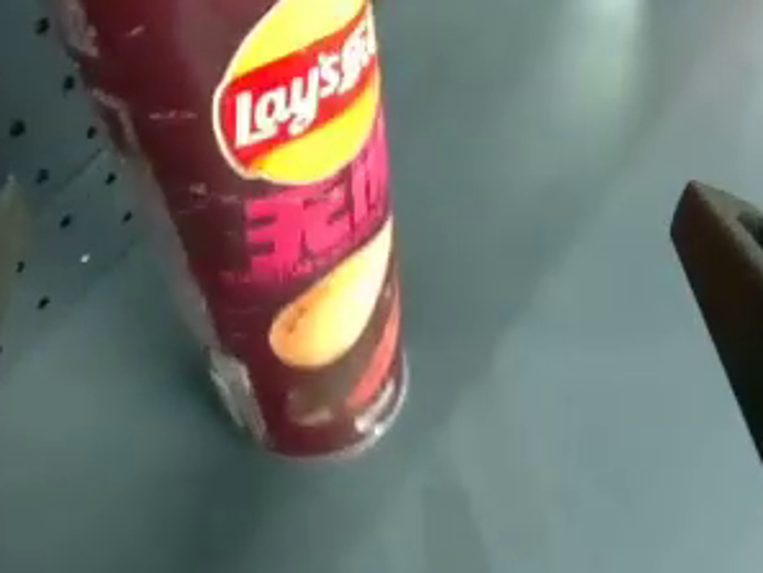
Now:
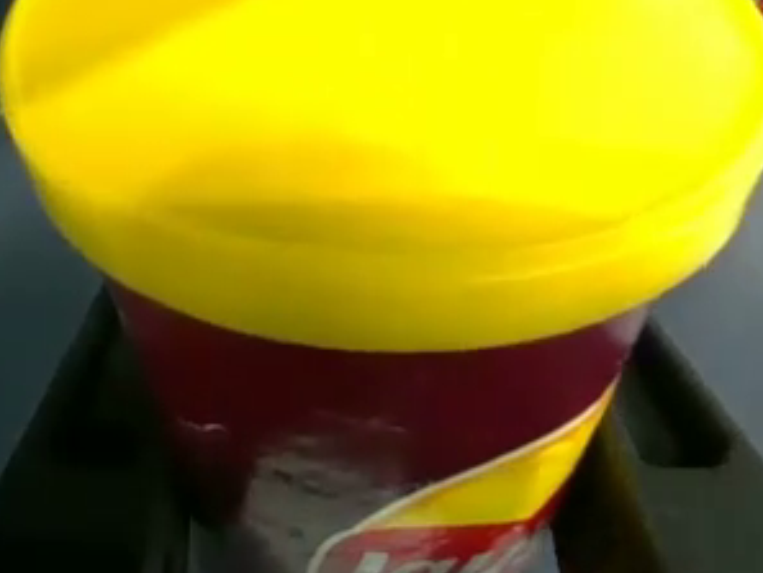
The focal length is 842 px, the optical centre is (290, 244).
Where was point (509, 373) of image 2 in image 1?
on the gripper
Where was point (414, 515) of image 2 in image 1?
moved
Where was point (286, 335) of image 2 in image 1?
on the gripper
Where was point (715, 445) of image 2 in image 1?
on the gripper
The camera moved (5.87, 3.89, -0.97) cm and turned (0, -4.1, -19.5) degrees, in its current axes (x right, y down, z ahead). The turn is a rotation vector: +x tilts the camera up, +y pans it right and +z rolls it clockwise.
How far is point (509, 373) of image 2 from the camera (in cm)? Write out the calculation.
In image 1: it moves with the camera, so can't triangulate
Estimated depth ≈ 6.3 cm
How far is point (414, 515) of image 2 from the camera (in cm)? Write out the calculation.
In image 1: it moved, so can't triangulate
Estimated depth ≈ 7.7 cm
